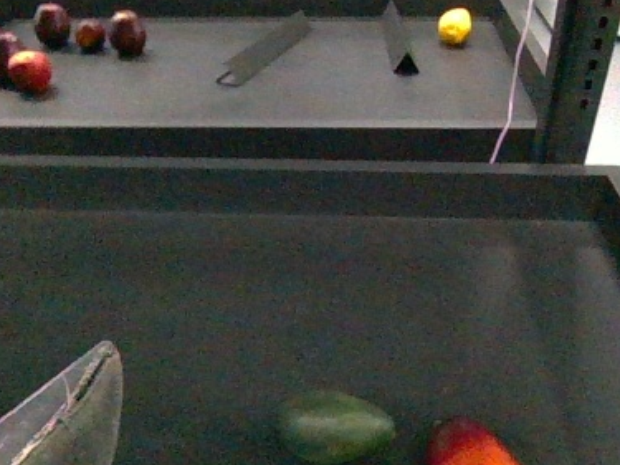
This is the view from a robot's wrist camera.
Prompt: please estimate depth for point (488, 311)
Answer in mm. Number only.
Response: 703

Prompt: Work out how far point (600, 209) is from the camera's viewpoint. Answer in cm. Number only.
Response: 80.4

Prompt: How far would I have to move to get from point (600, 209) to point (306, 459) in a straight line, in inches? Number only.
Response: 19.7

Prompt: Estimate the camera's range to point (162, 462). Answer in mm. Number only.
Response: 556

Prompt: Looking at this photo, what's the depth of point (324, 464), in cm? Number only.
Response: 53.9

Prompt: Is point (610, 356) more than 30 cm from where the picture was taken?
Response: Yes

